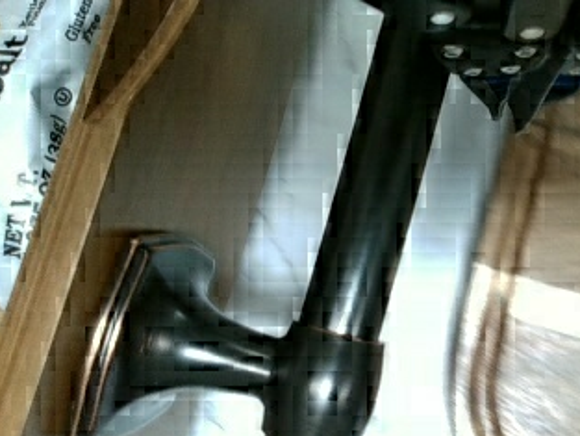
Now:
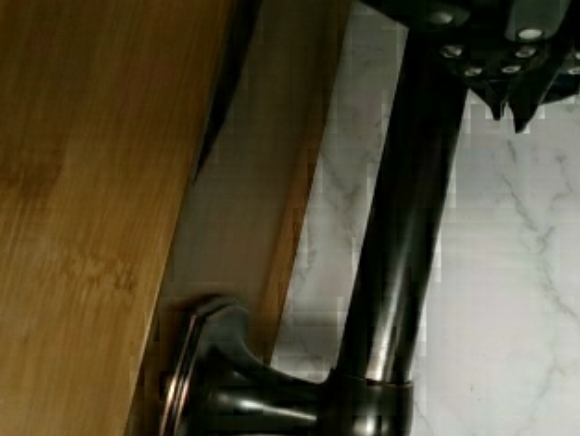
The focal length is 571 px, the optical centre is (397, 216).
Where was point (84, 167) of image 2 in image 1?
out of view
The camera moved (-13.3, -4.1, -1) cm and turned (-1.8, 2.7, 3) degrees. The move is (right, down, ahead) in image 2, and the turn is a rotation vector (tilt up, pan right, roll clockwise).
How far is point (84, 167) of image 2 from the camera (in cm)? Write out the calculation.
Same point in image 1: out of view, so can't triangulate
Depth ≈ 11.7 cm
